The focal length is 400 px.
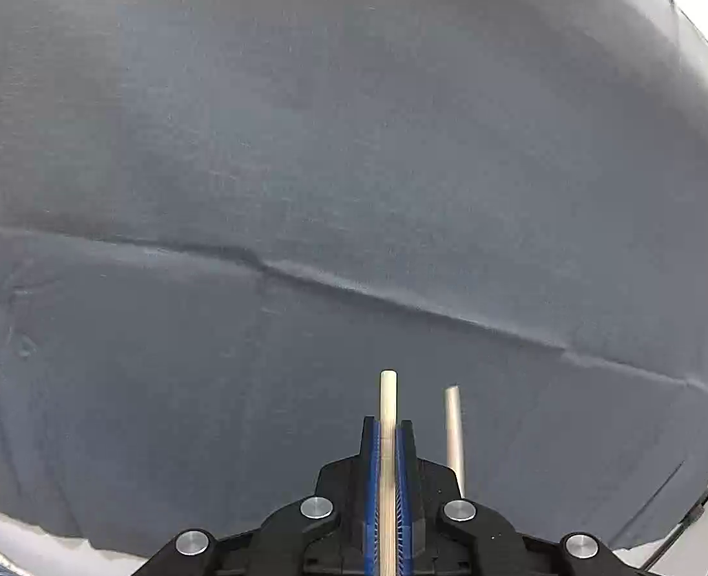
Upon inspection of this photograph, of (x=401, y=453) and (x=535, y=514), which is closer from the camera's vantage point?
(x=401, y=453)

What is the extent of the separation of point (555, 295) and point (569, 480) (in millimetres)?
214

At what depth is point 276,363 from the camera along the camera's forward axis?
0.221 meters

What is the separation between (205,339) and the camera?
210 millimetres

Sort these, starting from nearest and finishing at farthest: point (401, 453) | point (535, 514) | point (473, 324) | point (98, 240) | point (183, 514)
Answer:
point (401, 453) < point (98, 240) < point (473, 324) < point (183, 514) < point (535, 514)

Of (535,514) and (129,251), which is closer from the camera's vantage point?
(129,251)

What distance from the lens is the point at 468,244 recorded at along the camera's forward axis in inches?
8.45

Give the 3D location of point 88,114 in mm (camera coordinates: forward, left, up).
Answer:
(159, 139, 94)

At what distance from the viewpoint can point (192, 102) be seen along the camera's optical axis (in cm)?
16.9

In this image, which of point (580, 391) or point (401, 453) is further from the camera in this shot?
point (580, 391)

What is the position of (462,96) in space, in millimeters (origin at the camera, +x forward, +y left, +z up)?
(187, -54, 102)

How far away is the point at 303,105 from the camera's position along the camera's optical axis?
17.9 centimetres

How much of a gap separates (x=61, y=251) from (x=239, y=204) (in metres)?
0.110

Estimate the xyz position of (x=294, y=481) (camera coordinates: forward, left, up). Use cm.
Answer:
(25.7, 4.4, -13.6)

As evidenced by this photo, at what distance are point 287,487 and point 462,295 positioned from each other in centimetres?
18.1

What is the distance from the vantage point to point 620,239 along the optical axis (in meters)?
0.229

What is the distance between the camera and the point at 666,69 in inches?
7.47

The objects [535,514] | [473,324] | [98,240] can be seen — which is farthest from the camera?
[535,514]

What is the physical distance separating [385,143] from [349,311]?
0.299 ft

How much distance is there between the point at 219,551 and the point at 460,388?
20.7 centimetres

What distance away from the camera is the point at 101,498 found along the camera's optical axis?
242 mm

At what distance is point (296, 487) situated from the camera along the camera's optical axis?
25.9cm

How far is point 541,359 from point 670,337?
0.153 m
